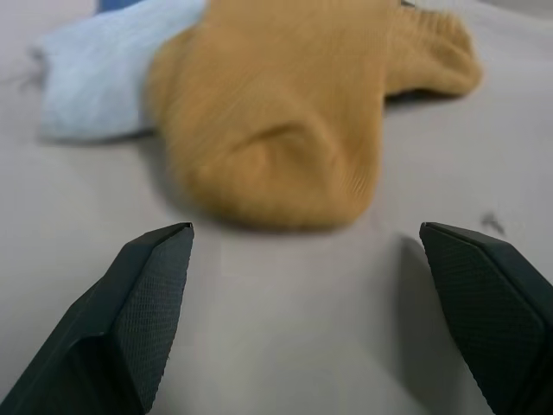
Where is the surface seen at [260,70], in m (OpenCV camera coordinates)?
(-0.006, -0.047, 0.113)

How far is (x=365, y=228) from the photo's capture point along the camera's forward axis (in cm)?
10.4

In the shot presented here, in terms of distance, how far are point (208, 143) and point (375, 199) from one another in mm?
56

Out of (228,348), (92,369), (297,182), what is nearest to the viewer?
(92,369)

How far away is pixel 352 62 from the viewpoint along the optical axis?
0.13 m

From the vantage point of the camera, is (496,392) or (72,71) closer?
(496,392)

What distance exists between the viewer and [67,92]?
138 mm

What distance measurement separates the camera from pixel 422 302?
0.09m

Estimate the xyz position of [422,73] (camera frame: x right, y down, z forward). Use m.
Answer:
(0.062, -0.058, 0.144)

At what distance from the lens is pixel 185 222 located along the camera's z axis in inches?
3.89

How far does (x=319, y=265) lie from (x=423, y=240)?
3.2 cm

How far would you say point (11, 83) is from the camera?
6.28 inches

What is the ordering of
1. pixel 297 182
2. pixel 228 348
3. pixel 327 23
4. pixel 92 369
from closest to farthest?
pixel 92 369, pixel 228 348, pixel 297 182, pixel 327 23

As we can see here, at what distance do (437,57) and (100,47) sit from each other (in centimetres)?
15.1

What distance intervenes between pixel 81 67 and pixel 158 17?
0.172ft

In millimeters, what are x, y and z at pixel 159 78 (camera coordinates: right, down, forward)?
(-42, -47, 121)

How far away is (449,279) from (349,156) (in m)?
0.05

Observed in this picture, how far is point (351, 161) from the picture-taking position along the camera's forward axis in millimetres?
112

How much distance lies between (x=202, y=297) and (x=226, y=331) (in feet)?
0.04

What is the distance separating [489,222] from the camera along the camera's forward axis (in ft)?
0.35

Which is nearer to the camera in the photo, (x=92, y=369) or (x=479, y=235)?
(x=92, y=369)

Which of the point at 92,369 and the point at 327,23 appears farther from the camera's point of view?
the point at 327,23

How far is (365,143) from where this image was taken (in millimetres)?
114
